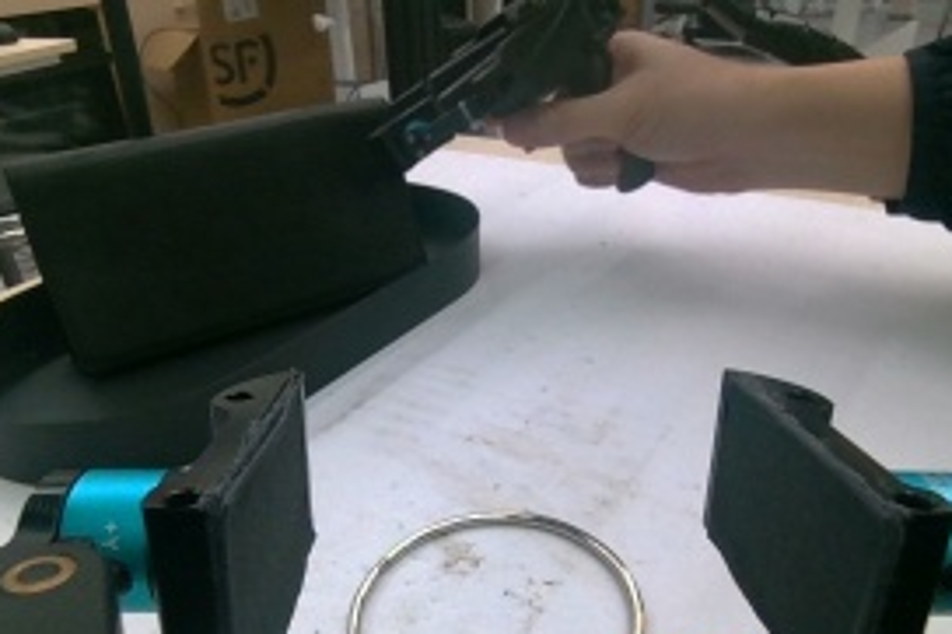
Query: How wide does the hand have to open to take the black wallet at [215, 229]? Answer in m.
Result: 0.100 metres
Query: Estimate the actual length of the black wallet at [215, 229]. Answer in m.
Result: 0.186 metres
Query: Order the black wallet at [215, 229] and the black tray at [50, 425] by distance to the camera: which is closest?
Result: the black tray
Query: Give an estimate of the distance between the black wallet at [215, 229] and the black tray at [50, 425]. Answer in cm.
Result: 14.9 centimetres
